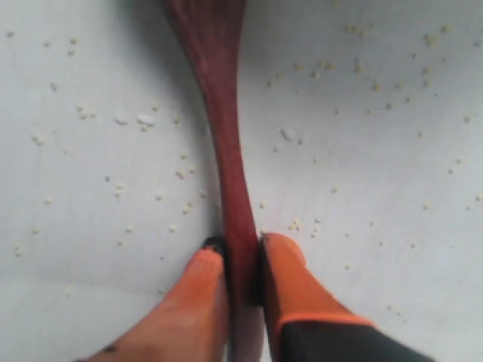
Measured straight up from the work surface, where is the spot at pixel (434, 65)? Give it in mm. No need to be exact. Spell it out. zero millimetres
